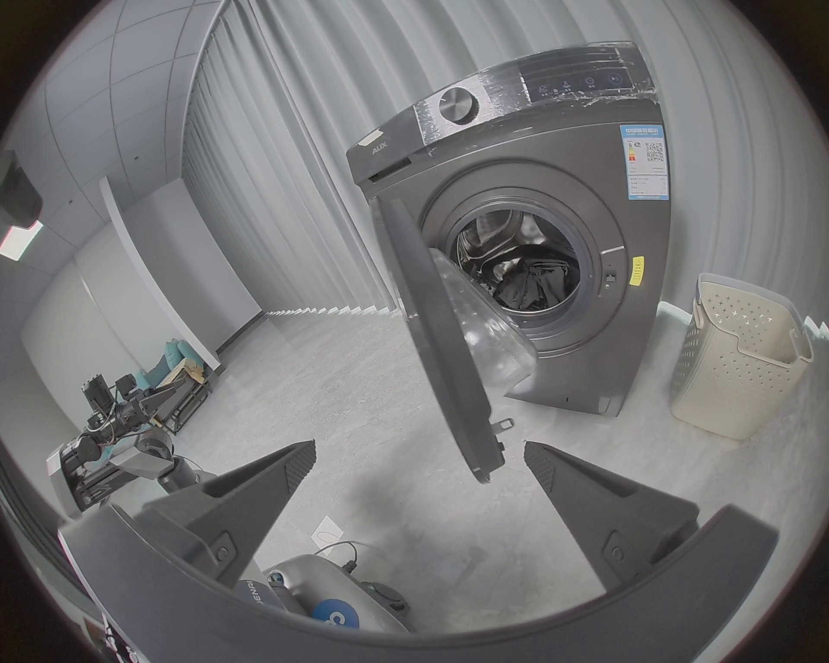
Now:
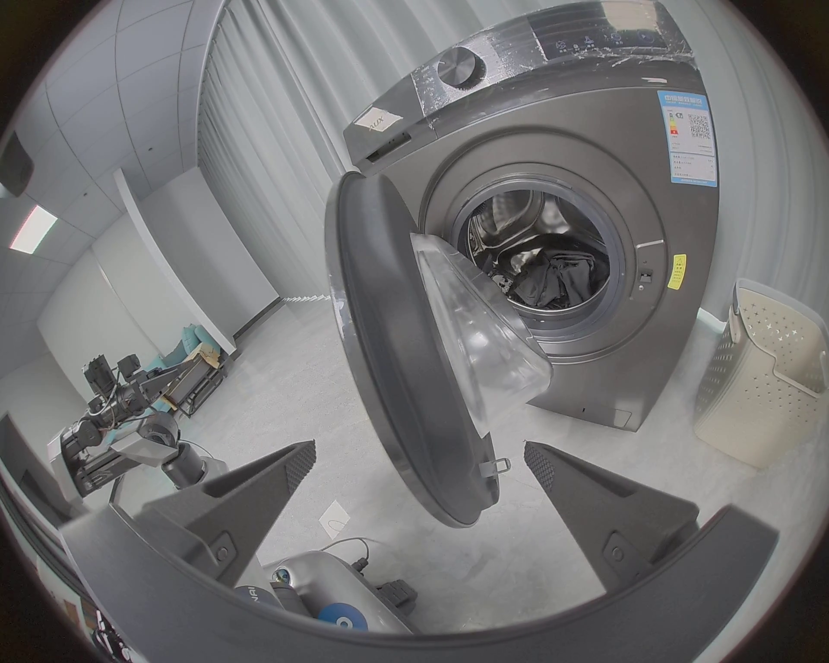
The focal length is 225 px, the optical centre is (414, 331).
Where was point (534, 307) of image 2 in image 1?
[517, 310]
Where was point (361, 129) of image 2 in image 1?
[365, 152]
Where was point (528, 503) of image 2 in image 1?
[524, 488]
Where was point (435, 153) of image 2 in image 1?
[432, 177]
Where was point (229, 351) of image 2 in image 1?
[214, 366]
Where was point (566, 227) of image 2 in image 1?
[542, 238]
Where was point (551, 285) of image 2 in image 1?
[531, 289]
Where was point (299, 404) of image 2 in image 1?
[291, 415]
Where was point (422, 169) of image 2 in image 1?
[419, 190]
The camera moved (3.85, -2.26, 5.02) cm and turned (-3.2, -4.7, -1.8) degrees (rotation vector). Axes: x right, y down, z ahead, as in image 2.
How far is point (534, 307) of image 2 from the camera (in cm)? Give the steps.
Same point in image 1: (517, 310)
Lens distortion: too large to triangulate
Depth ≈ 49.7 cm
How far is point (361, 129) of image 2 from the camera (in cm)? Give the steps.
Same point in image 1: (365, 152)
Lens distortion: too large to triangulate
Depth ≈ 33.3 cm
